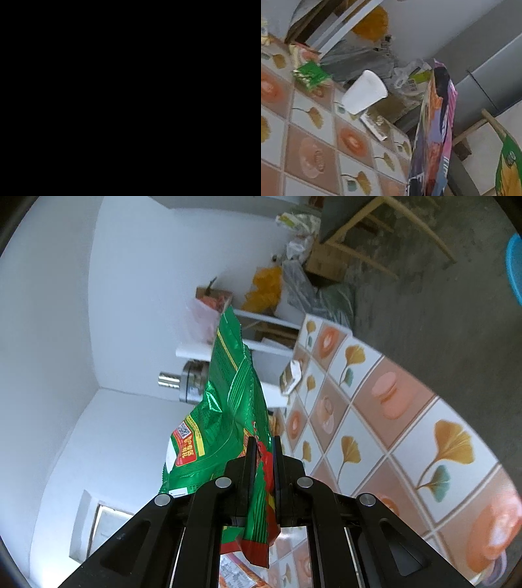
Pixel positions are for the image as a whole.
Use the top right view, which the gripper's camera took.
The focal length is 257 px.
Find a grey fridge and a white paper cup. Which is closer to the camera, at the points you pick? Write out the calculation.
Grey fridge: at (509, 62), depth ≈ 188.3 cm
White paper cup: at (365, 93), depth ≈ 53.4 cm
Compare the depths: 53.4 < 188.3
Answer: white paper cup
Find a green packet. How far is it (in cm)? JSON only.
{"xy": [311, 73], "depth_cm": 44.6}
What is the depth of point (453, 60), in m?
2.121
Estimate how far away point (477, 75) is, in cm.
189.5
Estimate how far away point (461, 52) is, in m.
2.097
